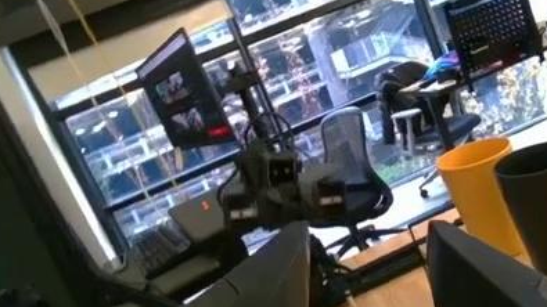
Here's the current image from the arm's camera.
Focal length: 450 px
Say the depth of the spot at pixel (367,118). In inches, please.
I'd estimate 153.6 in.
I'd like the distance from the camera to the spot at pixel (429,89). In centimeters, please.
Looks like 268.5 cm.
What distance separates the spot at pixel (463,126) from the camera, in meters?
It's about 3.293 m away.
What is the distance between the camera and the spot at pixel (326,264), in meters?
Its depth is about 0.850 m.
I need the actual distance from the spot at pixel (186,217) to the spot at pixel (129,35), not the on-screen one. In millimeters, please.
Around 2670 mm.
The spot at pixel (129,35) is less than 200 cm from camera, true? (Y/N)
N.
